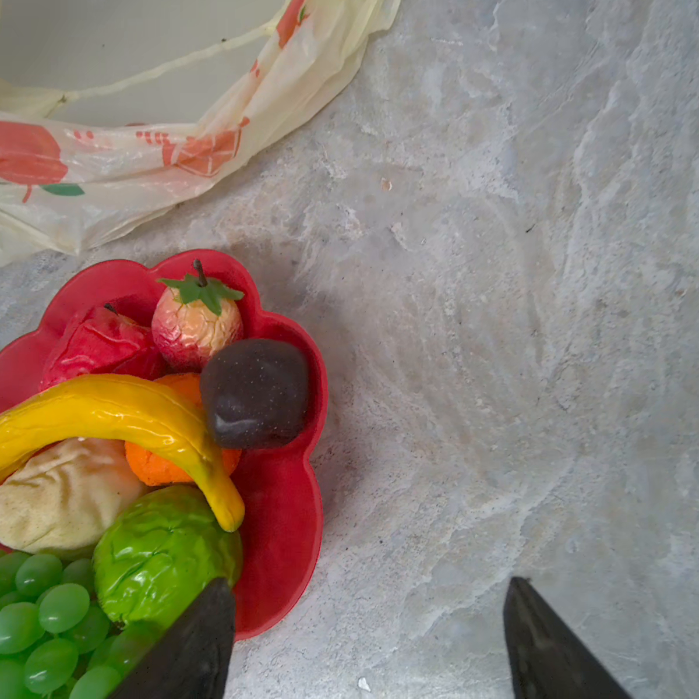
Would moving the orange @ (x=154, y=469) left or right bring it to the horizontal centre of the image? -> right
In terms of the image's left and right, which way does the red flower-shaped plastic dish @ (x=274, y=476) go to reach the orange @ (x=154, y=469)? -> left
